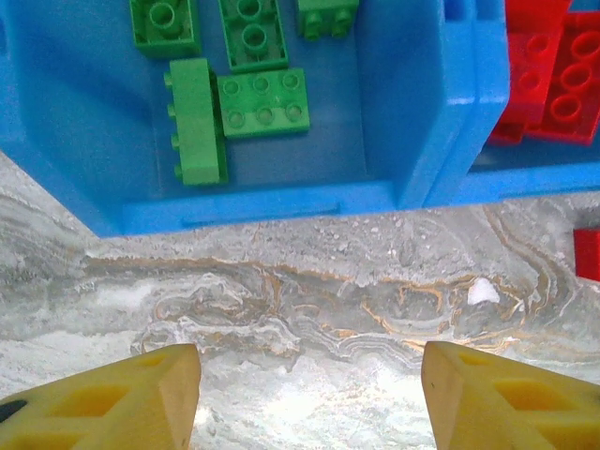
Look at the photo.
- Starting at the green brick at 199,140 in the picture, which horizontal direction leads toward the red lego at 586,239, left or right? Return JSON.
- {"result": "right"}
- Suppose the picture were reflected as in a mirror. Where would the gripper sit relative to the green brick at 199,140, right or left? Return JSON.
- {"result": "left"}
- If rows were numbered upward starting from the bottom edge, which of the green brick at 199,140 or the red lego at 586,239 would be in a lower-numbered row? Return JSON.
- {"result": "the red lego"}
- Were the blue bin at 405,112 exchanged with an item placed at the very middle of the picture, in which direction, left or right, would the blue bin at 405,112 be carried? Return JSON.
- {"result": "left"}
